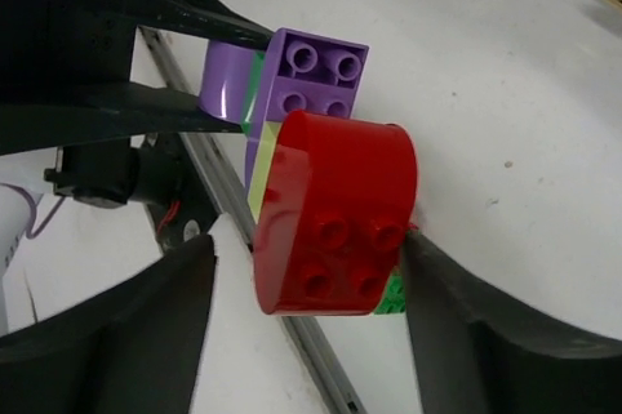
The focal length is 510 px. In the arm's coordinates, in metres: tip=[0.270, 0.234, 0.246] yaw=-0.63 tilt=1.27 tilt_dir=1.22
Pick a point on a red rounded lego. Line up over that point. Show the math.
Red rounded lego: at (341, 186)
Going straight down, the gripper lands at: (307, 242)
Offset right in the image ≈ 0.020 m
Offset up in the image ≈ 0.011 m
Image right, in the arm's axes = (cos(yaw), sin(yaw)) = (cos(-0.63), sin(-0.63)) = (0.808, -0.589)
Image up, in the arm's axes = (-sin(yaw), cos(yaw)) = (0.589, 0.808)
Move = offset right × image right + offset up × image up = 0.020 × (0.808, -0.589) + 0.011 × (0.589, 0.808) = (0.023, -0.003) m
Target = tip + move = (0.270, 0.234) + (0.023, -0.003) = (0.293, 0.231) m
Length of the move = √(0.023² + (-0.003)²) = 0.023 m
Already lined up (within 0.02 m)? 0.023 ≥ 0.02, so no
